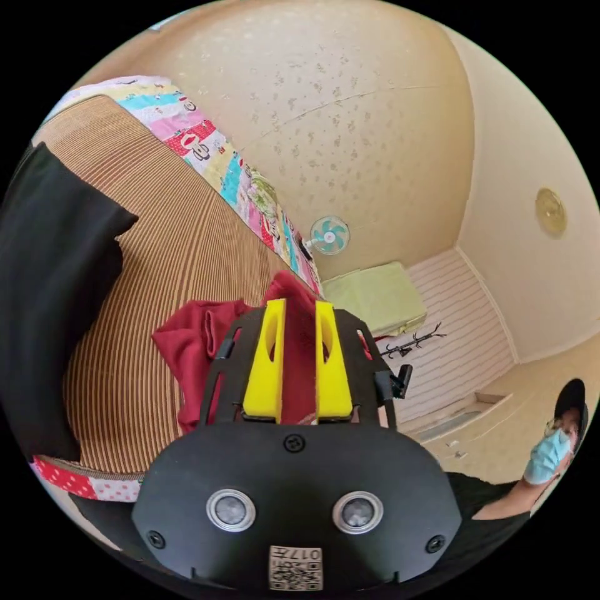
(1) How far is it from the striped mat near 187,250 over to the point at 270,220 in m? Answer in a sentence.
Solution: From the striped mat near 187,250 to the point at 270,220 it is 1.01 m.
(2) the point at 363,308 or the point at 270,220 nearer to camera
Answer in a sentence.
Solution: In the depth comparison of the point at 363,308 and the point at 270,220, the closer one is the point at 270,220.
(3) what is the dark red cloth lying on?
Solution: the brown striped mat
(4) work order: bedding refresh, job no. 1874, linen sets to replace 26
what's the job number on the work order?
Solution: 1874
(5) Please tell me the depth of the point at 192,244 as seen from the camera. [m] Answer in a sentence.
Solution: The distance from the camera to the point at 192,244 is 0.49 m.
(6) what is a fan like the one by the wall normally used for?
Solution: blowing air to cool people
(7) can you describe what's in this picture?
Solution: a fisheye view from a black gripper with yellow jaws over a dark red cloth on a striped bed mat, with black fabric to the left, a fan by the patterned wall, and a person in a cap and blue face mask at the right.
